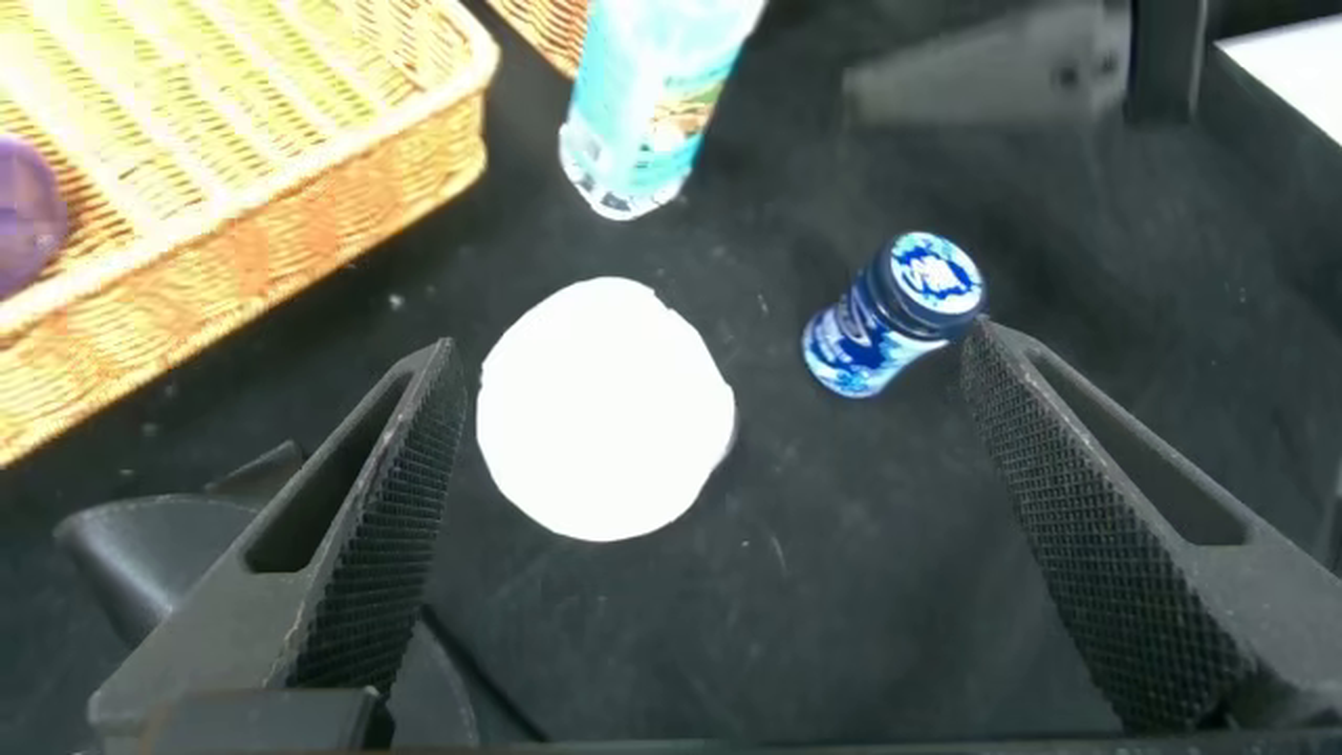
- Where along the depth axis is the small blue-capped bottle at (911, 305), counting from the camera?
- 27.2 centimeters
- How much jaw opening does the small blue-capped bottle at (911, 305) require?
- 4.3 centimeters
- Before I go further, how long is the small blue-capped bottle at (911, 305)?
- 8.6 centimeters
